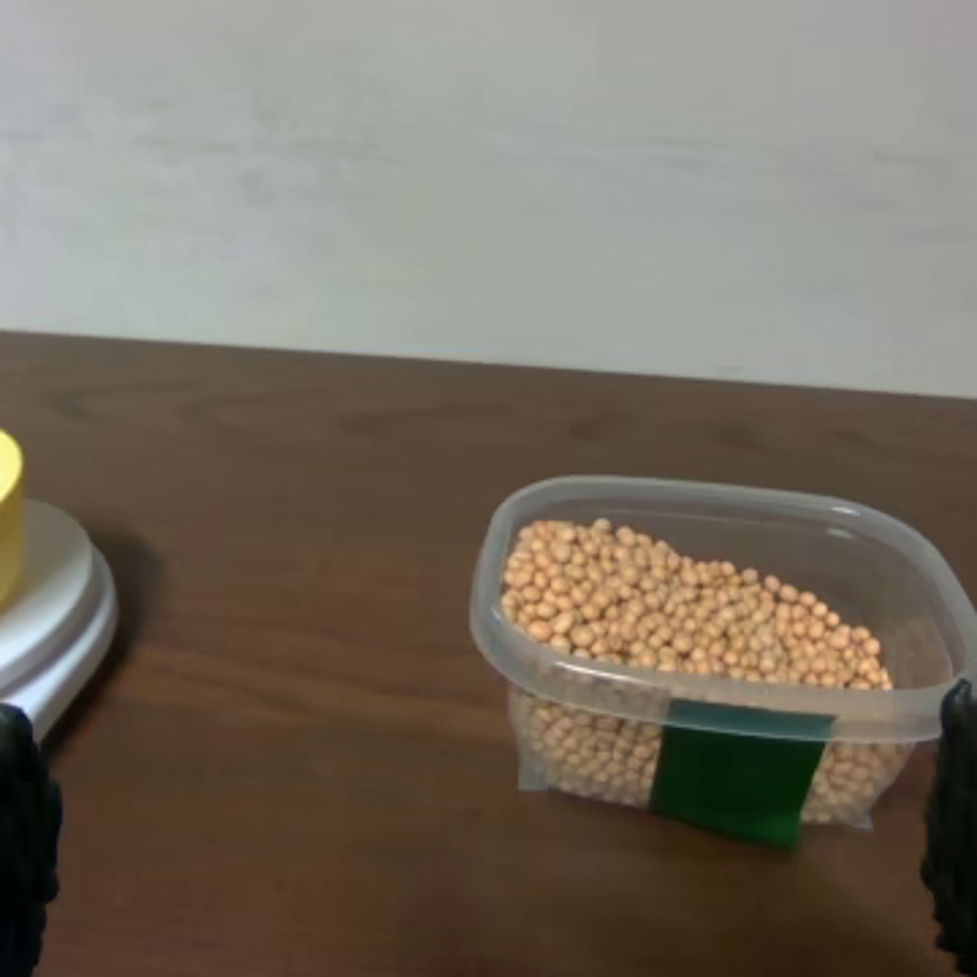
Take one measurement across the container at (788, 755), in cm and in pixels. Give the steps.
Actual size ≈ 12.1 cm
Opposite edges: (703, 823), (750, 490)
Size in pixels = sqrt((750 - 703)^2 + (823 - 490)^2) = 336 px
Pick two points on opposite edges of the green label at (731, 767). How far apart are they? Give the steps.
Actual size ≈ 4.5 cm
Opposite edges: (661, 753), (810, 783)
Size in pixels = sqrt((810 - 661)^2 + (783 - 753)^2) = 152 px
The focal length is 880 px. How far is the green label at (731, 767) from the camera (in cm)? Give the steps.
Depth = focal length * actual size / size in pixels = 880 * 4.5 / 152 = 26.1 cm
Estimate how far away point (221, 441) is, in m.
0.51
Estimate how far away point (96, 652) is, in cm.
33.3
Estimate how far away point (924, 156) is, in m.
0.51
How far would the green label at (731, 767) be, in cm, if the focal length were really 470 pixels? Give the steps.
Depth = focal length * actual size / size in pixels = 470 * 4.5 / 152 = 13.9 cm
